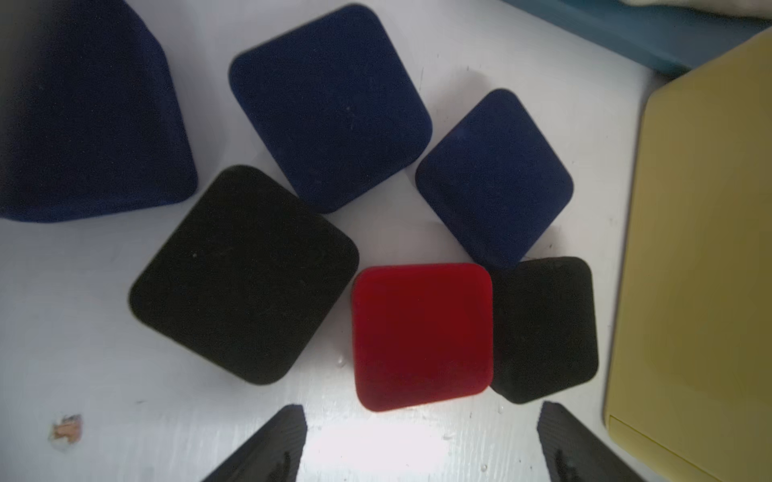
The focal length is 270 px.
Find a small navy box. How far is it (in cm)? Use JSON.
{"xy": [495, 178], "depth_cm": 12.9}
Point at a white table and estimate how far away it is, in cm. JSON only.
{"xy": [126, 418], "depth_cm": 10.5}
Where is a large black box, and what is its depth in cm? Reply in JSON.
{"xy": [243, 275], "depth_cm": 9.9}
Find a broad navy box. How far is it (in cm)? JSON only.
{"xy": [330, 105], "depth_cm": 10.8}
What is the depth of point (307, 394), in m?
0.12
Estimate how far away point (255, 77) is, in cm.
9.8
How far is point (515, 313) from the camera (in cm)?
13.4
